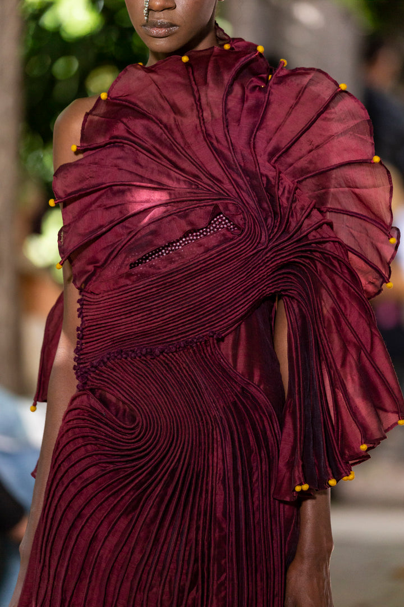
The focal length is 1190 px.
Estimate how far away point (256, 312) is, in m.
1.551
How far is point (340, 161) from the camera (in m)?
1.549
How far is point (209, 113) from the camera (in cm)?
155.6
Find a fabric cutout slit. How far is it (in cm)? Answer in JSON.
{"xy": [188, 239], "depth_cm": 154.5}
